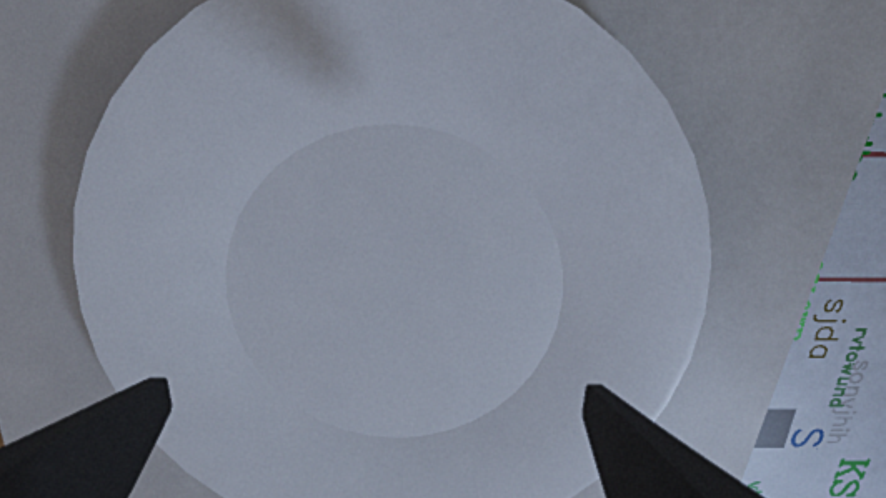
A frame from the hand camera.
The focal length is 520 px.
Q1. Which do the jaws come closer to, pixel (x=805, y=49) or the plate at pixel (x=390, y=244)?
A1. the plate

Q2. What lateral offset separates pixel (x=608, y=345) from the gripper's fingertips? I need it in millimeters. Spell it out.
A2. right: seventy-eight millimetres

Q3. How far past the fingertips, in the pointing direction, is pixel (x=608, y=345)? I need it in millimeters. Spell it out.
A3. sixty-eight millimetres

